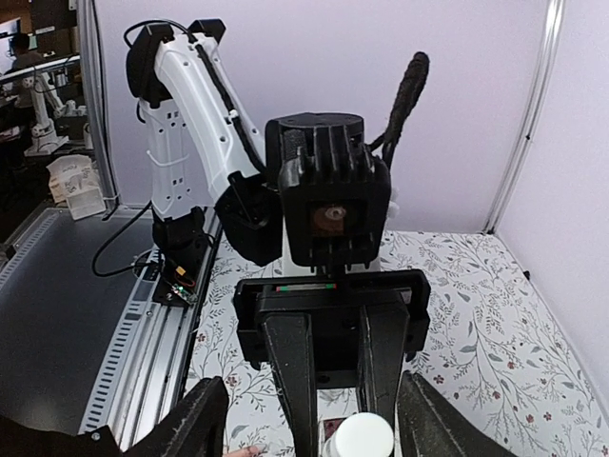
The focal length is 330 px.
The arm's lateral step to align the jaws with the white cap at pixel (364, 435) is 14 mm right.
